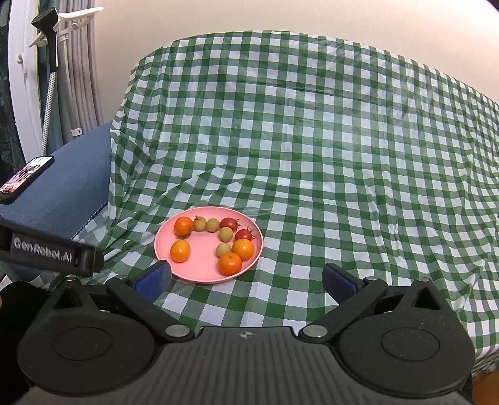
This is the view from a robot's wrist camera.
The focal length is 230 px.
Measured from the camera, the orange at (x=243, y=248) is 38.9 cm away.
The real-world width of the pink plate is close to 19.5 cm.
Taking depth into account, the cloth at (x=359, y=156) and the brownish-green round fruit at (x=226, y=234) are 45.8 cm apart.
